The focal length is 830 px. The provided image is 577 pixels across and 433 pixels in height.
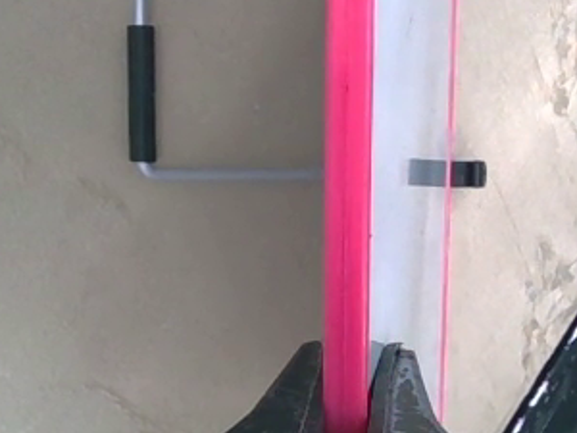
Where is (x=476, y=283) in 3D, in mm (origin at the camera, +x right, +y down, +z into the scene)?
(104, 37, 445)

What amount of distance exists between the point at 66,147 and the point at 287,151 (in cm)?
9.5

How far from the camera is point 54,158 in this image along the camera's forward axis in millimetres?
325

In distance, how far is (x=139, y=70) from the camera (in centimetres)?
33.3

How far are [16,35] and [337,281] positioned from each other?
9.57 inches

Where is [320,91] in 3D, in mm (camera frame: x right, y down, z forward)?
(15, -56, 377)

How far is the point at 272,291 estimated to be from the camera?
0.376m

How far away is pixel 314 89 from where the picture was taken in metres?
0.375

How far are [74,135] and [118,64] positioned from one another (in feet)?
0.107

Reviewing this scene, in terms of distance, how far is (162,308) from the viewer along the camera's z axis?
0.351 metres

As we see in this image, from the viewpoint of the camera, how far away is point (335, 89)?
103mm

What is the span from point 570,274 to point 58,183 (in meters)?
0.303

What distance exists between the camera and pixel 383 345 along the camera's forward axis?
133 mm

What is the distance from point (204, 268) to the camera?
0.359 meters

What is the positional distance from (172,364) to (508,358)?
20.7 centimetres

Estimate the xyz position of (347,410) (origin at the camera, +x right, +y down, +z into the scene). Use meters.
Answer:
(0.008, 0.026, 0.108)

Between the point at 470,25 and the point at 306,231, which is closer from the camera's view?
the point at 306,231

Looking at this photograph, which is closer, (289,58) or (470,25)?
(289,58)

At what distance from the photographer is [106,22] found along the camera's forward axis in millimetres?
329
